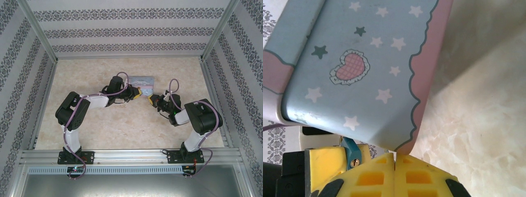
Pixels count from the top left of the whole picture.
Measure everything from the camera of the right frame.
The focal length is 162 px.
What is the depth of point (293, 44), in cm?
7.3
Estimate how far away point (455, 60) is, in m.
0.147
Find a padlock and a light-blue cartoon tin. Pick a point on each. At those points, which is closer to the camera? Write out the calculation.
Padlock: at (354, 159), depth ≈ 12.9 cm
Light-blue cartoon tin: at (366, 61), depth ≈ 7.5 cm
Comparison: 7.5 < 12.9
Closer to the camera: light-blue cartoon tin
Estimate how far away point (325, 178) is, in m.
0.126
